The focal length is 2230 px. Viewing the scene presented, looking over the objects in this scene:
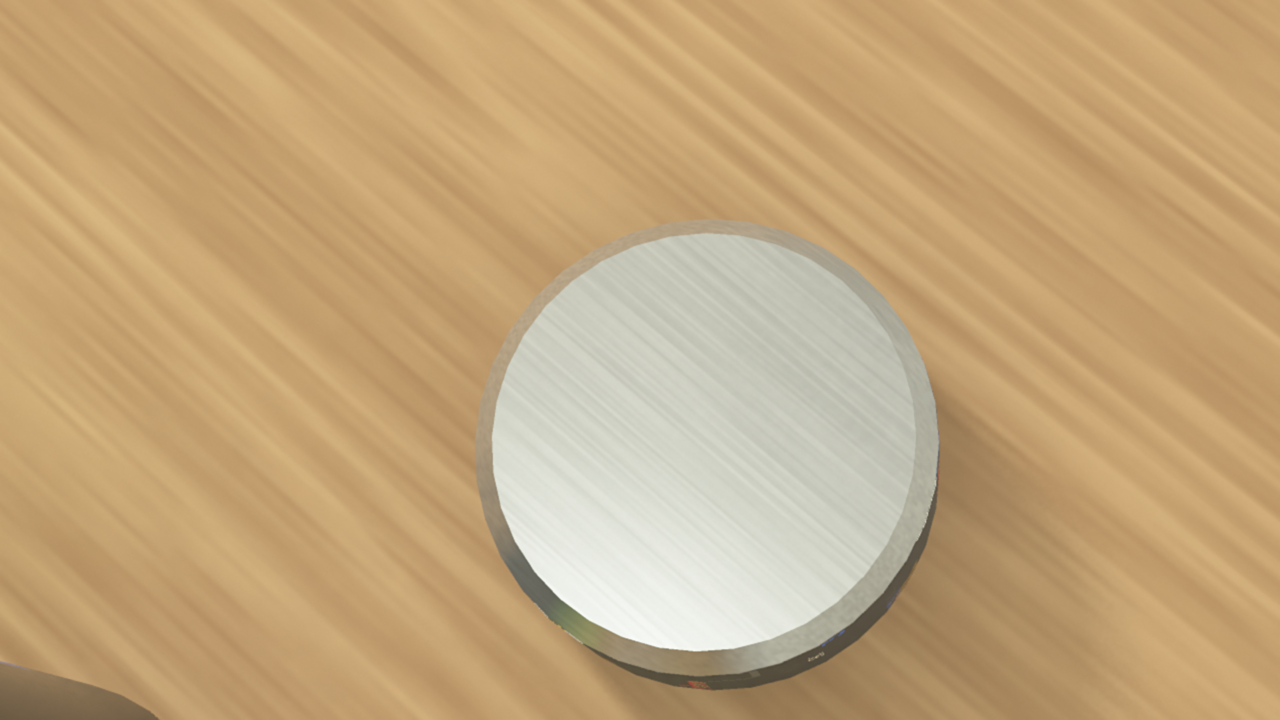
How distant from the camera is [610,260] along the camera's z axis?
0.413 m

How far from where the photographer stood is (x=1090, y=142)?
443 mm

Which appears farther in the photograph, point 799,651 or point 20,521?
point 20,521

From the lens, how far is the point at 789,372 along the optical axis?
0.403m

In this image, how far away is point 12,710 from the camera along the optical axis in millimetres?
351

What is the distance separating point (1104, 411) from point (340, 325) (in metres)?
0.153

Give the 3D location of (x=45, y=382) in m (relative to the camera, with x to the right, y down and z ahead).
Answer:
(-0.122, 0.005, 0.459)

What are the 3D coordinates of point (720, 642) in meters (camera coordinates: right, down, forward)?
(0.014, 0.050, 0.393)

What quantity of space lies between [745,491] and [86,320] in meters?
0.151

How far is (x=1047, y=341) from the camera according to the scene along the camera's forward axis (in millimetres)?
434

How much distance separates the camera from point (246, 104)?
468 millimetres

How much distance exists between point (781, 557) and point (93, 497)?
0.147 meters

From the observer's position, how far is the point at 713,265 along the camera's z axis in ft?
1.345

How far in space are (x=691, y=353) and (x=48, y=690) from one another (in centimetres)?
12.7

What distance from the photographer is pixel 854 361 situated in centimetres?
40.2

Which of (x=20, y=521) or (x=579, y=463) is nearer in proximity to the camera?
(x=579, y=463)

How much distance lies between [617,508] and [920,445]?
5.5 cm

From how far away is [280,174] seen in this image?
464mm

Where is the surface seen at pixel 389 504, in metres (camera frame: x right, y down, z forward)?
(-0.050, 0.029, 0.444)

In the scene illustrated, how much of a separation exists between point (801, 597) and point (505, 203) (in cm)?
11.2

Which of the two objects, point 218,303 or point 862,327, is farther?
point 218,303
